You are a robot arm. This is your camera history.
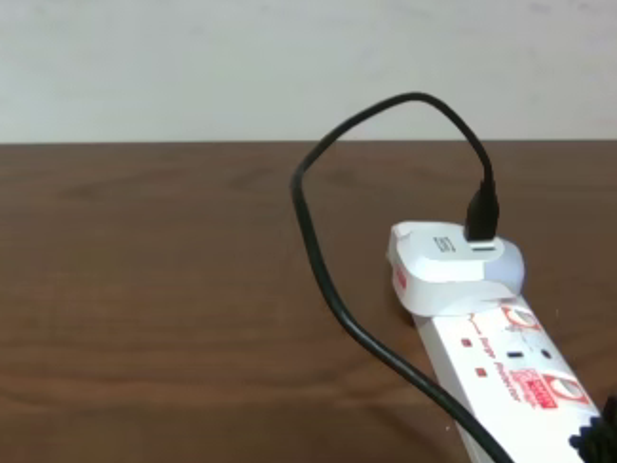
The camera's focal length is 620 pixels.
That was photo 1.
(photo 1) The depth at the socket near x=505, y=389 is thirty centimetres.
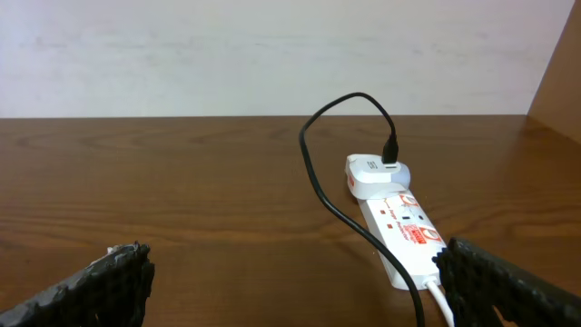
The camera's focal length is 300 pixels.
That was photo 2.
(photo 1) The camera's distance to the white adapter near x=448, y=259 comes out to thirty-five centimetres.
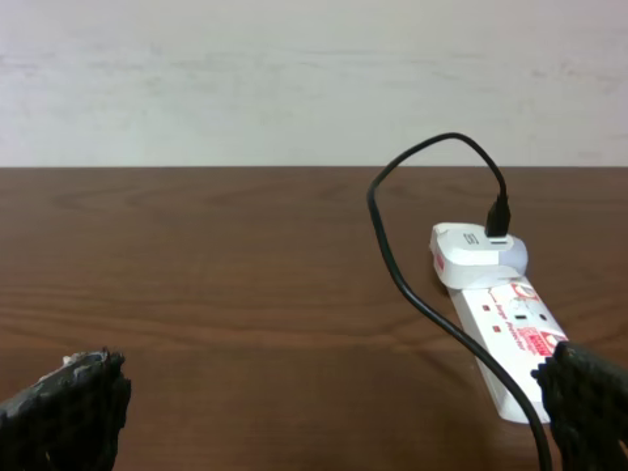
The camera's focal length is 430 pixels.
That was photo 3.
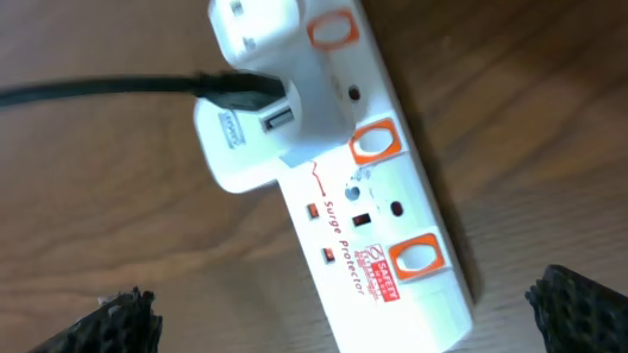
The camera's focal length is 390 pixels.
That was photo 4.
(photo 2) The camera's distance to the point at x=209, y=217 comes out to thirty-five centimetres.
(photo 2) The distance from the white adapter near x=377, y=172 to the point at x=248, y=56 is thirty-five centimetres.
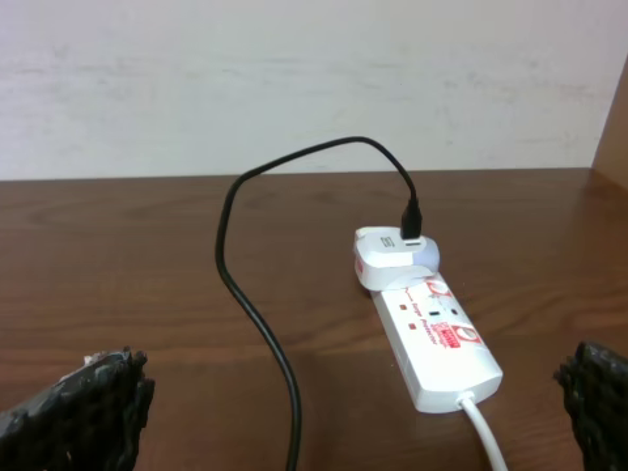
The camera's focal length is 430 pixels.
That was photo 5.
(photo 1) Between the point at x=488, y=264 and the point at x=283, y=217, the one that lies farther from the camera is the point at x=283, y=217.
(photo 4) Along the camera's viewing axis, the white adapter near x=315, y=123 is fifteen centimetres out.
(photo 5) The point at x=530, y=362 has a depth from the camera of thirty-two centimetres.
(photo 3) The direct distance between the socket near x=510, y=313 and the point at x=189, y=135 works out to forty-eight centimetres.
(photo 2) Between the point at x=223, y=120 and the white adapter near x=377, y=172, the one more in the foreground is the white adapter near x=377, y=172.
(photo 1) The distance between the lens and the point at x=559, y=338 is thirty-eight centimetres.
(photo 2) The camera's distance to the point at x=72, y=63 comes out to fifty-five centimetres.
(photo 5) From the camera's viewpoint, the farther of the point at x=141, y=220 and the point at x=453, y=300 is the point at x=141, y=220.
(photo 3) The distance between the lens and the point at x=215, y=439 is twenty-six centimetres.
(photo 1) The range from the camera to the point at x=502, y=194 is fifty-three centimetres.
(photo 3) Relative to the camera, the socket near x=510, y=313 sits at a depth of thirty-one centimetres.
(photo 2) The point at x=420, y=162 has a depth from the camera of forty-six centimetres.
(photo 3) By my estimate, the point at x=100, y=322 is thirty-five centimetres from the camera.
